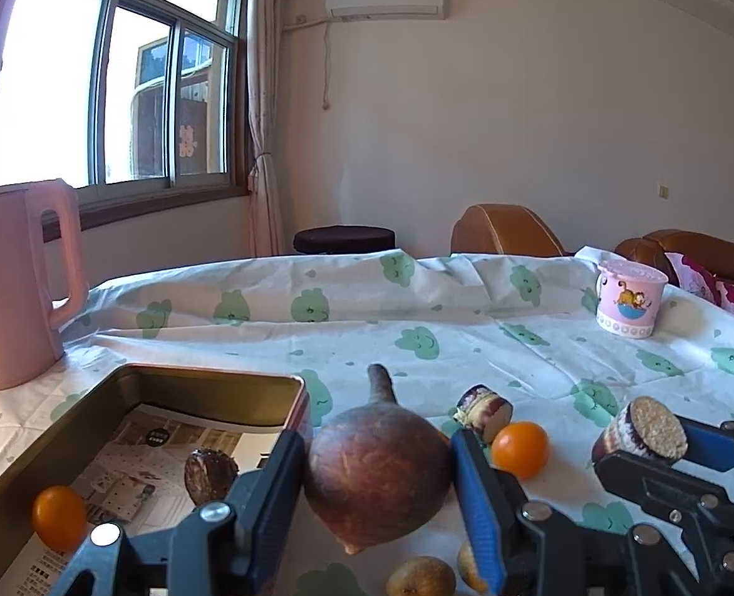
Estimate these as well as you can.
the point at (582, 146) depth beyond the point at (671, 498) (m) = 2.1
camera depth of the point at (211, 271) (m) = 0.4
estimated depth of the point at (433, 248) (m) = 2.6
extra camera distance the point at (414, 79) compared to the point at (146, 136) (m) = 0.8
the point at (211, 271) ↔ the point at (146, 136) distance (m) = 1.5
